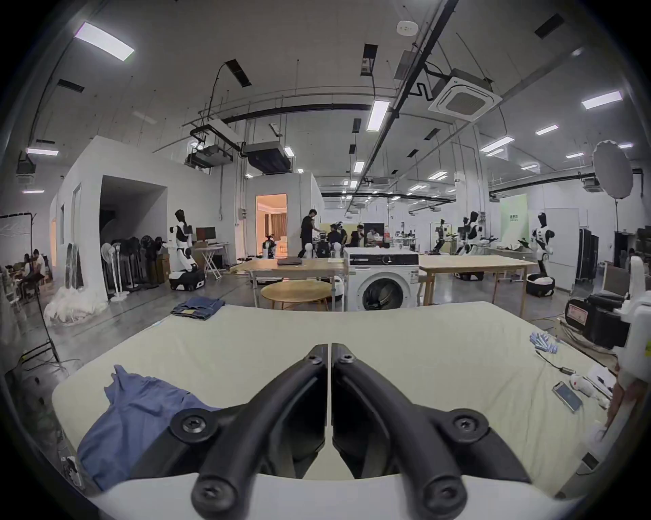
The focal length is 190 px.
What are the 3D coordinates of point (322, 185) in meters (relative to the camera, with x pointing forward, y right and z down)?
(7.728, -0.120, -3.184)

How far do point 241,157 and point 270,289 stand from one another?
5.084 m

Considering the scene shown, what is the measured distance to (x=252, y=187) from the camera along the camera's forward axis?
6039 mm

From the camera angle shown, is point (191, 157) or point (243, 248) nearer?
point (191, 157)

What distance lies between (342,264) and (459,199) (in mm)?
6379

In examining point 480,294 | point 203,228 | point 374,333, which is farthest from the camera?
point 203,228

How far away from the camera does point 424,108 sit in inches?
169.44

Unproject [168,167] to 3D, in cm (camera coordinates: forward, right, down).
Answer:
(337.1, -390.9, -231.9)

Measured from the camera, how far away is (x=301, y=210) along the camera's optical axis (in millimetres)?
6215

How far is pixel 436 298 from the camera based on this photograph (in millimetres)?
2773

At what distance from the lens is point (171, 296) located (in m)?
2.688

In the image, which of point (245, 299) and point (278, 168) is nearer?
point (245, 299)

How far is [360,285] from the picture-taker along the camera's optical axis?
1479mm

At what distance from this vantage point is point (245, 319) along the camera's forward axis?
90.7cm

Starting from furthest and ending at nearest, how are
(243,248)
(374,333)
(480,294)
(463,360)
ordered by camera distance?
(243,248) → (480,294) → (374,333) → (463,360)

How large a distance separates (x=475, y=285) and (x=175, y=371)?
449.0 centimetres

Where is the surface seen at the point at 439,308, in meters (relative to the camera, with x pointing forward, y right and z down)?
(0.992, 0.674, 0.285)

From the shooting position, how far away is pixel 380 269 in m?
1.444

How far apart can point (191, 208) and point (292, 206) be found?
10.405 feet

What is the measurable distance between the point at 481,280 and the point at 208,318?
191.72 inches

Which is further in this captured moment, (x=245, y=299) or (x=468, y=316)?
(x=245, y=299)

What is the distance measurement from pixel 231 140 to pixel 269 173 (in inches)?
85.43

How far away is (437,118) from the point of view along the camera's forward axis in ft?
15.652
